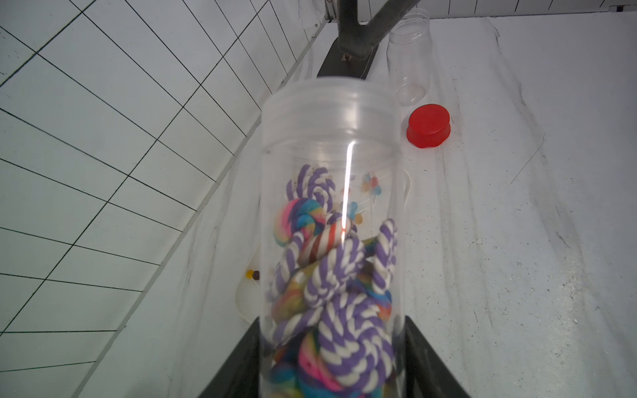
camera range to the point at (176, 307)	40.0 centimetres
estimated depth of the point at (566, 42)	38.8 centimetres
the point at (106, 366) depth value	39.7 centimetres
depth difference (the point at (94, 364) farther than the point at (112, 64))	6.0 centimetres
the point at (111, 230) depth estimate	40.2 centimetres
